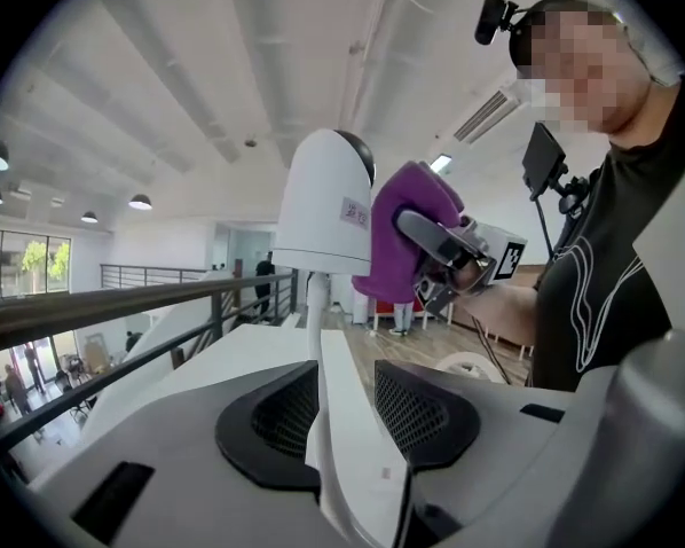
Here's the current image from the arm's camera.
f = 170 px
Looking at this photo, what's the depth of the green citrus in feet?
I can't spot any green citrus.
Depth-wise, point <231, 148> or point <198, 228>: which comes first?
Point <231, 148>
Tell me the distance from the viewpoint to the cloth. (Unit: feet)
0.6 ft
